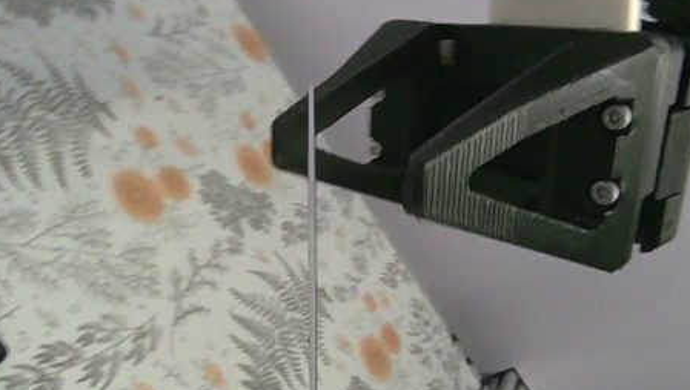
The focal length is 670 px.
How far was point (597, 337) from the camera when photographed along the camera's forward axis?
732 mm

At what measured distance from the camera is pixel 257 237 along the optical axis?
1.729 ft

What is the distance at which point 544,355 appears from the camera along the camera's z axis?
0.759 m

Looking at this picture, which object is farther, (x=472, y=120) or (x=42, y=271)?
(x=42, y=271)

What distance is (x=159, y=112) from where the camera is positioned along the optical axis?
511 millimetres

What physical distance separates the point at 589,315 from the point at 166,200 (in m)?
0.487

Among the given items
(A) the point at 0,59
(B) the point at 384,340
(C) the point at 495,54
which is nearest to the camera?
(C) the point at 495,54

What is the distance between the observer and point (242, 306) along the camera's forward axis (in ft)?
1.547

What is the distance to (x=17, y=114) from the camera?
0.398 m

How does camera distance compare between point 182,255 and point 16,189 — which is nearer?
point 16,189

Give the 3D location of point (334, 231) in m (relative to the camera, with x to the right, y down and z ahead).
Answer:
(-0.011, 0.034, 0.625)

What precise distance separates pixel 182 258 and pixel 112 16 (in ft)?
0.711

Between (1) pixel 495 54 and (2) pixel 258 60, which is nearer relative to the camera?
(1) pixel 495 54

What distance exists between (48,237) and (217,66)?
286mm

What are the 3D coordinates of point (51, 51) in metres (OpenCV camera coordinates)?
(-0.204, -0.099, 0.451)

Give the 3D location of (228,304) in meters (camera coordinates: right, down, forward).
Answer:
(-0.083, 0.077, 0.460)

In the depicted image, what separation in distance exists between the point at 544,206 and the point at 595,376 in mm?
620

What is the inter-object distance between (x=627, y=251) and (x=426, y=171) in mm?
74

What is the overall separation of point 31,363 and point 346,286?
314mm

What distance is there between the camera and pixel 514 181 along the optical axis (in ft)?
0.726

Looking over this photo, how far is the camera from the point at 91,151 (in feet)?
1.416

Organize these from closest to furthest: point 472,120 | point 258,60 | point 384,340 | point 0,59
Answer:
1. point 472,120
2. point 0,59
3. point 384,340
4. point 258,60

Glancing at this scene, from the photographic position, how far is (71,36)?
1.555 ft
